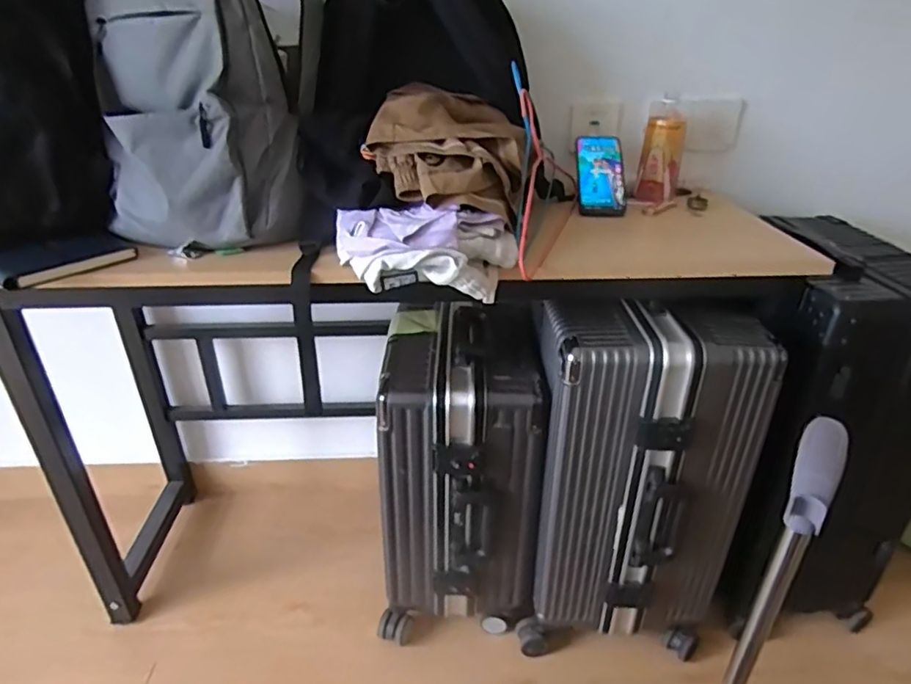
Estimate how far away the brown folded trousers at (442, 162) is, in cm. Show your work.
Edges: (360, 148), (521, 182)
Real size ≈ 22.4 cm
Size in the image = √((521 - 360)² + (182 - 148)²) = 165 px
Focal length ≈ 580 px
Distance = focal length × real size / size in the image = 580 × 22.4 / 165 = 78.7 cm
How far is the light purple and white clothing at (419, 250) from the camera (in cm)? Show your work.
Edges: (335, 241), (516, 258)
Real size ≈ 22.9 cm
Size in the image = √((516 - 335)² + (258 - 241)²) = 182 px
Distance = focal length × real size / size in the image = 580 × 22.9 / 182 = 73.0 cm
